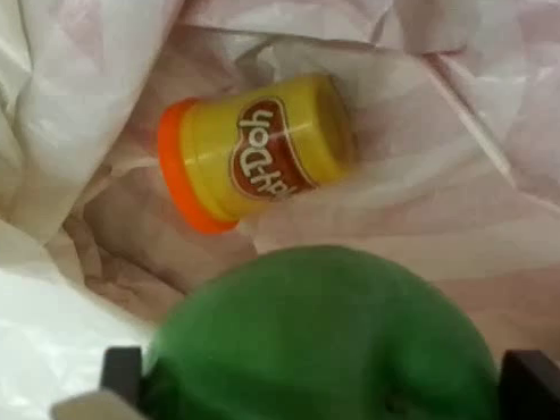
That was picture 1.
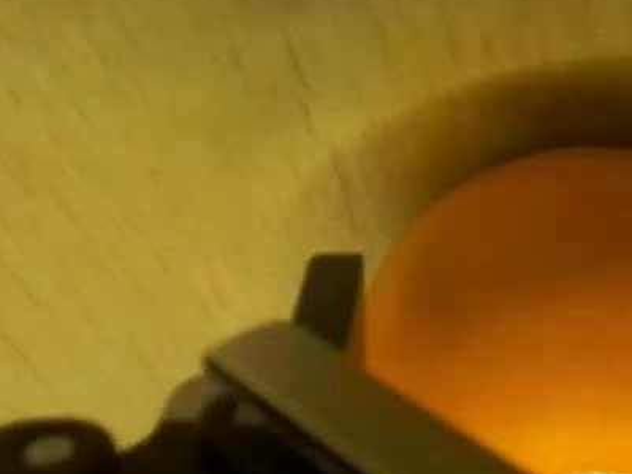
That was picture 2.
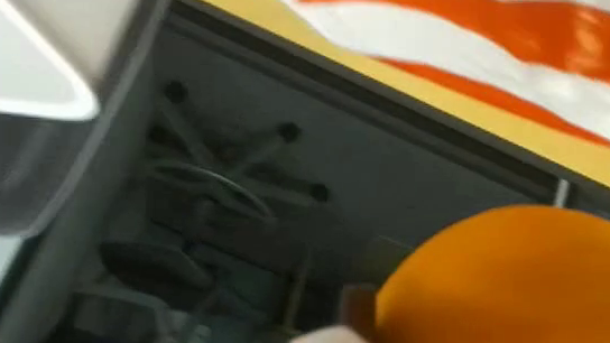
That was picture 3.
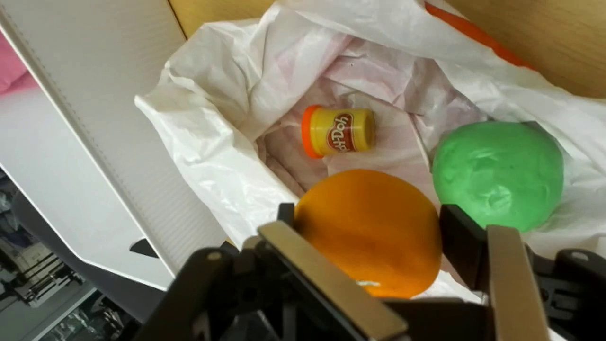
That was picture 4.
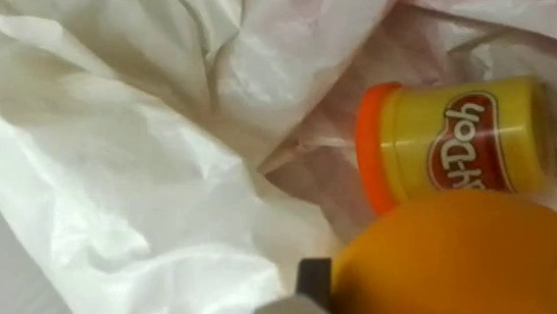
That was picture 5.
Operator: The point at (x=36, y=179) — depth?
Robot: The range from the camera to the point at (x=36, y=179) is 196 mm.
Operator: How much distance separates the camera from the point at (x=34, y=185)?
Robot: The picture puts the point at (x=34, y=185) at a depth of 197 mm.
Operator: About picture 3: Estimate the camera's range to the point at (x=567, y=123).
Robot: The camera sees the point at (x=567, y=123) at a depth of 226 mm.
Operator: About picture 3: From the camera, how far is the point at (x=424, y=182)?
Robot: From the lens, the point at (x=424, y=182) is about 2915 mm away.
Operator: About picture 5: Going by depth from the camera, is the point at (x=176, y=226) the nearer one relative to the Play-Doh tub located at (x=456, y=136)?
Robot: Yes
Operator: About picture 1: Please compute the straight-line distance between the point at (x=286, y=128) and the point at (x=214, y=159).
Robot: The actual distance between the point at (x=286, y=128) and the point at (x=214, y=159) is close to 27 mm.
